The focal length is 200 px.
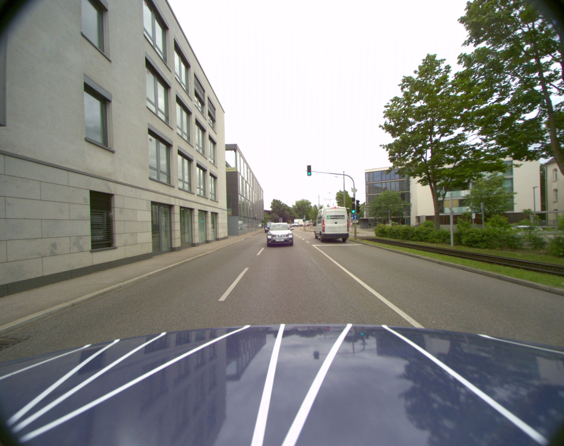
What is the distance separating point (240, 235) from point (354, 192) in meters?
18.3

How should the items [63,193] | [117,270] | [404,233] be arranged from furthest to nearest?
[404,233], [117,270], [63,193]

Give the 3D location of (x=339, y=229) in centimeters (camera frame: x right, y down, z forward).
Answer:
(412, 33, 1437)

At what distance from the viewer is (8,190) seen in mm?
4624

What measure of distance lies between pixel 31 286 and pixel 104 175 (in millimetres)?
3989

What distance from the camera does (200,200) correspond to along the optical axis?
1539 centimetres

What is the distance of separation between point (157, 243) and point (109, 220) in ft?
16.5

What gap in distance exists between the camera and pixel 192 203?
1396 centimetres

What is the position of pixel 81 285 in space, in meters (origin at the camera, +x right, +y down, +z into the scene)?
(-5.83, 1.74, 5.73)

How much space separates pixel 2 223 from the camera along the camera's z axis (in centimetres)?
452

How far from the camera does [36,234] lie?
512 cm

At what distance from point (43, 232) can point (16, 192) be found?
109 centimetres

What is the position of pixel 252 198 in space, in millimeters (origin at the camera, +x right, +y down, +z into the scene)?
(-6408, -5543, 41412)

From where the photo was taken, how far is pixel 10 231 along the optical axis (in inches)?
183

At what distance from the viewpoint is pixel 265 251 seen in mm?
12056

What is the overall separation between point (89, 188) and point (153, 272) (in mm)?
3460

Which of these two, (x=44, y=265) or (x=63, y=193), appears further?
(x=63, y=193)

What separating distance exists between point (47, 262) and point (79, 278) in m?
0.99

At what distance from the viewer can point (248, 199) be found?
37.9 meters

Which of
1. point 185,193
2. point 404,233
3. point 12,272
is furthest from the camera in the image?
point 404,233

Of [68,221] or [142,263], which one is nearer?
[68,221]

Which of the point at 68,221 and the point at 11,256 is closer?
the point at 11,256

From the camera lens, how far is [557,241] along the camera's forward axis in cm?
742
